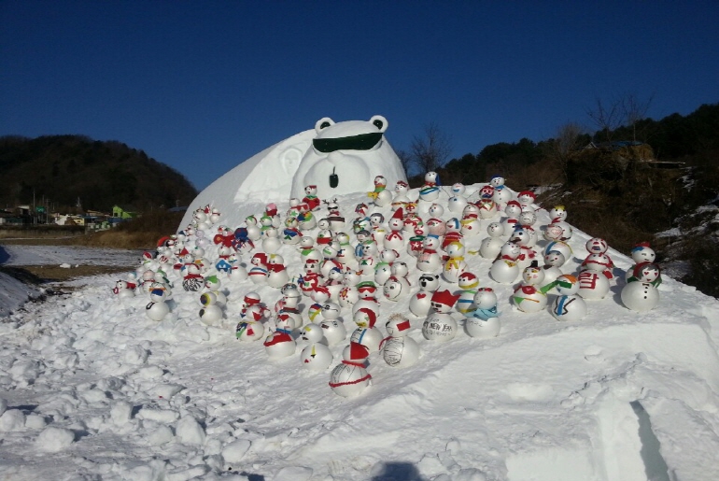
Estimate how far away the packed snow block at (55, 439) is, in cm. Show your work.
Endpoints: (37, 437), (73, 442)
Real size ≈ 34.6 cm
Size in the image = √((73 − 37)² + (442 − 437)²) = 36 px
Focal length ≈ 470 px
Distance from the camera = focal length × real size ÷ size in the image = 470 × 34.6 ÷ 36 = 451.7 cm
